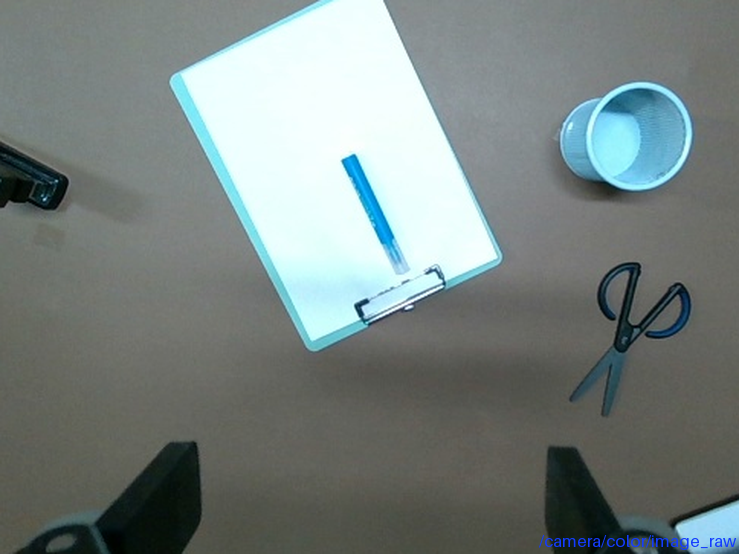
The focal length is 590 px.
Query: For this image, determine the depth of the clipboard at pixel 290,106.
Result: 582 mm.
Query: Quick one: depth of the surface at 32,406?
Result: 654 mm.
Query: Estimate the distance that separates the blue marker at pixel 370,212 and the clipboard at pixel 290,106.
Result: 131 mm.
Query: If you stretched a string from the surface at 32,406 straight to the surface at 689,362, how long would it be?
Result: 690 mm.
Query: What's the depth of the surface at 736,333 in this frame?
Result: 587 mm.
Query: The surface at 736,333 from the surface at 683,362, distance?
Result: 63 mm.
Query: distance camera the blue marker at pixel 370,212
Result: 582 mm.
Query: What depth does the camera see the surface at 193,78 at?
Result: 585 mm.
